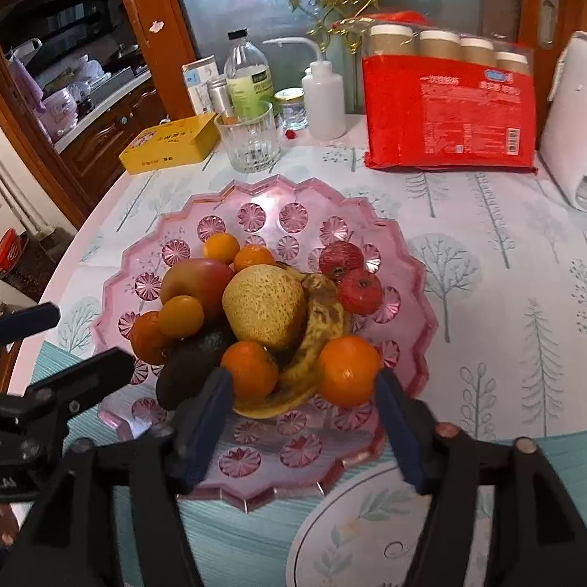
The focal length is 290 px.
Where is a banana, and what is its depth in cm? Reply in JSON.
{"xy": [315, 330], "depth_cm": 21.4}
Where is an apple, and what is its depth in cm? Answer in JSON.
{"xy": [195, 279], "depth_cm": 21.8}
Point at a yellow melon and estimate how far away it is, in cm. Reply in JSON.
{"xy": [264, 304], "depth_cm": 19.4}
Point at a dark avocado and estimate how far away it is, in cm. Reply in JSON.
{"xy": [188, 364], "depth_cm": 19.3}
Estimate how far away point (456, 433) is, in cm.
7.4
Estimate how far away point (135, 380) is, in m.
0.21
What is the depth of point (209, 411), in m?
0.09
